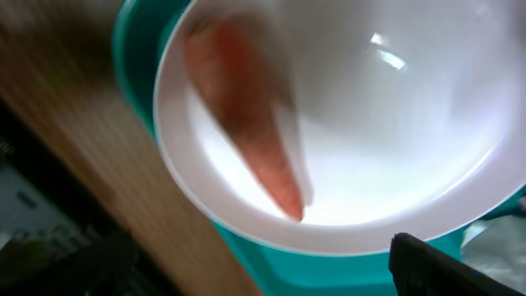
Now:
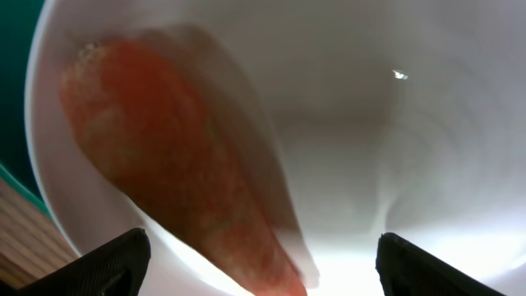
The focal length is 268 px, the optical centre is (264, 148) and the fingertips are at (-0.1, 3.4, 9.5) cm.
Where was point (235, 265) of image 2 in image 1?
[261, 165]
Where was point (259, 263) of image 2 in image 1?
[276, 167]
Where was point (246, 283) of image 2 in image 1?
[267, 181]
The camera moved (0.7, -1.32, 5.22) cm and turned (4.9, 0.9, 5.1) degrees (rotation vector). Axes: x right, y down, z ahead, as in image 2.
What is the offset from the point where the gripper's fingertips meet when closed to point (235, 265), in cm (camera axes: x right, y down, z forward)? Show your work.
In image 1: (261, 165)
Lens distortion: small
Without the rotation = (261, 165) rotated by (-4.9, -0.9, -5.1) degrees = (259, 189)
Shift in y = 189 − 265 = -76 px
Pixels from centre = 189 − 148 = 41 px
Depth = (focal length × move down − pixels from centre × move ahead) / shift = (268 × (-1.32) − 41 × 5.22) / (-76) = (-353.76 − 214.02) / (-76) = -567.78 / (-76) = 7.5 cm
Right of the camera = (x − centre x) × depth / focal length = (235 − 264) × 7.5 / 268 = -0.8 cm
Down from the camera = (y − centre y) × depth / focal length = (265 − 148) × 7.5 / 268 = 3.3 cm
Offset = (right, down, depth) − fingertips = (-0.8, 3.3, 7.5) − (-0.1, 3.4, 9.5) = (-0.7, -0.1, -2.0) cm
If I closed now, would that point be between the fingertips? yes
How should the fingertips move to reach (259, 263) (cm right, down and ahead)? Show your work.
In image 1: (276, 167)
Lens distortion: small
Without the rotation = (276, 167) rotated by (-4.9, -0.9, -5.1) degrees = (275, 189)
Shift in y = 189 − 263 = -74 px
Pixels from centre = 189 − 148 = 41 px
Depth = (focal length × move down − pixels from centre × move ahead) / shift = (268 × (-1.32) − 41 × 5.22) / (-74) = (-353.76 − 214.02) / (-74) = -567.78 / (-74) = 7.7 cm
Right of the camera = (x − centre x) × depth / focal length = (259 − 264) × 7.7 / 268 = -0.1 cm
Down from the camera = (y − centre y) × depth / focal length = (263 − 148) × 7.7 / 268 = 3.3 cm
Offset = (right, down, depth) − fingertips = (-0.1, 3.3, 7.7) − (-0.1, 3.4, 9.5) = (0.0, -0.1, -1.8) cm
If I closed now, would that point be between the fingertips? yes
